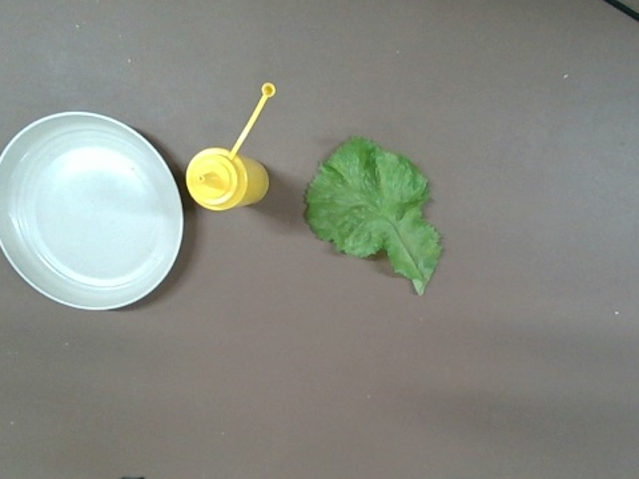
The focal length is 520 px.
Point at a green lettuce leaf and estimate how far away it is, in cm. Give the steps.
Location: (366, 196)
Opposite edges: (317, 173), (440, 241)
Size in pixels = √((440 − 317)² + (241 − 173)²) = 141 px
Physical size ≈ 14.3 cm
Depth = focal length × physical size ÷ size in pixels = 520 × 14.3 ÷ 141 = 52.7 cm
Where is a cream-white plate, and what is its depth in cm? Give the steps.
Location: (85, 204)
Opposite edges: (85, 113), (85, 308)
Size in pixels = 308 − 113 = 195 px
Physical size ≈ 19.6 cm
Depth = focal length × physical size ÷ size in pixels = 520 × 19.6 ÷ 195 = 52.3 cm
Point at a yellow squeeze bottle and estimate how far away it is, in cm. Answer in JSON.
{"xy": [224, 180], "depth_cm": 38.4}
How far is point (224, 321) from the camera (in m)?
0.565
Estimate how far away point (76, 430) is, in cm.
59.9
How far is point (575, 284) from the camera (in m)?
0.545
